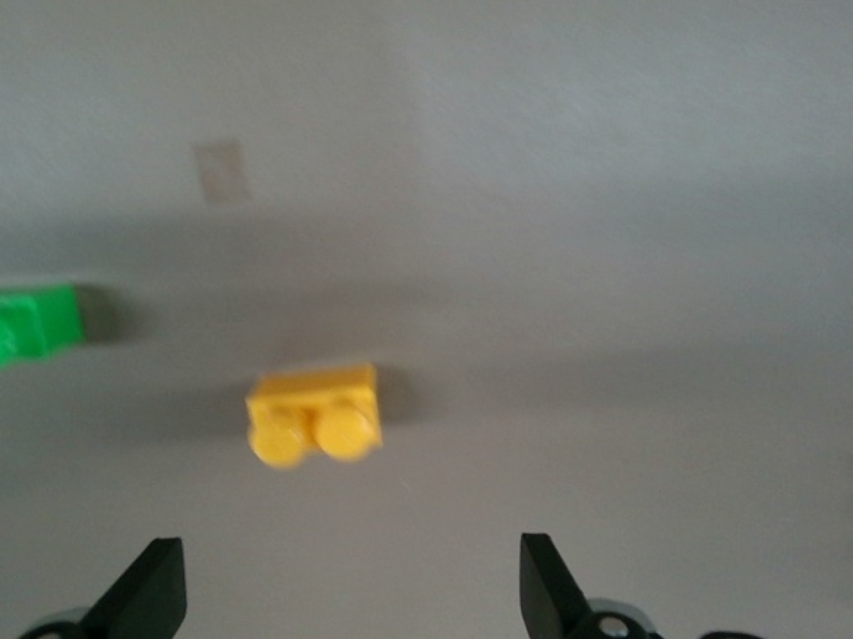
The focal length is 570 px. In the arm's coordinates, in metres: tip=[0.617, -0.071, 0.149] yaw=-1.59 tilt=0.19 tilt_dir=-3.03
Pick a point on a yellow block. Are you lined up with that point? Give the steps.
Yellow block: at (322, 410)
Spot straight below the gripper: (363, 385)
Error right in the image: about -0.021 m
Error up in the image: about -0.009 m
Image right, in the arm's axes = (cos(yaw), sin(yaw)) = (cos(-1.59), sin(-1.59)) = (-0.019, -1.000)
Image up, in the arm's axes = (-sin(yaw), cos(yaw)) = (1.000, -0.019)
Move = error right * image right + error up * image up = -0.021 * (-0.019, -1.000) + (-0.009) * (1.000, -0.019) = (-0.009, 0.021) m
New position = tip + move = (0.617, -0.071) + (-0.009, 0.021) = (0.608, -0.050) m
Distance to move = sqrt((-0.009)^2 + 0.021^2) = 0.023 m
Lined up (within 0.02 m)? 0.023 >= 0.02, so no
